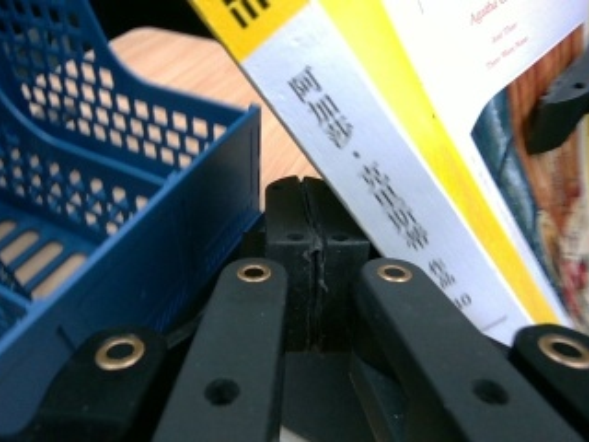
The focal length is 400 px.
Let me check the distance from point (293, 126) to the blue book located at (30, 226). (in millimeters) I'd need a view that shows the blue book, and this one doesn't.
